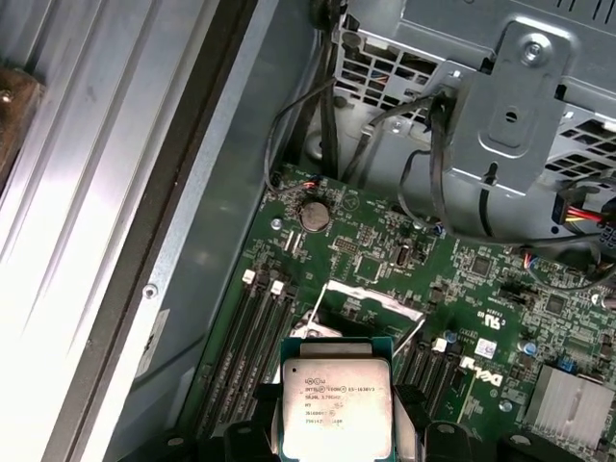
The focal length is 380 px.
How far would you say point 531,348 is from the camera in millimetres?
257

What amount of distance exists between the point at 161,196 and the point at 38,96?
263mm

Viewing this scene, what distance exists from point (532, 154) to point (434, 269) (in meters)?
0.105

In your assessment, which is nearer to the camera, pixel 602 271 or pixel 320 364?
pixel 320 364

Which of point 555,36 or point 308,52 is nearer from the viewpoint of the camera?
point 555,36

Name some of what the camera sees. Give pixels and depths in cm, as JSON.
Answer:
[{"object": "coin battery", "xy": [314, 213], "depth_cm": 26.7}, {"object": "finned silver heatsink", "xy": [569, 403], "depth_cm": 25.2}]

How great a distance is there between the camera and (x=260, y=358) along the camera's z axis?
26.7cm

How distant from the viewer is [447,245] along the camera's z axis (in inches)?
10.63

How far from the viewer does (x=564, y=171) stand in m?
0.269

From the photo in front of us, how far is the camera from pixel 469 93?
0.191 m

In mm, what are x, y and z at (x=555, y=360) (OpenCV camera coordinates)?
(174, 87, 264)

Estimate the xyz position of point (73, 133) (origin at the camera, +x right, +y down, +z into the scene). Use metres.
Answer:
(-0.187, -0.082, 0.301)

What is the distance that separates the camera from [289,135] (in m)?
0.290

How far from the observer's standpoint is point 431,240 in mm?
270

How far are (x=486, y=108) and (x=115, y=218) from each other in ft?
0.883

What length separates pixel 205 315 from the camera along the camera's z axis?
0.799ft

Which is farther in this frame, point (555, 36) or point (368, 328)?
point (368, 328)

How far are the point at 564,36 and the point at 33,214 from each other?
0.374m
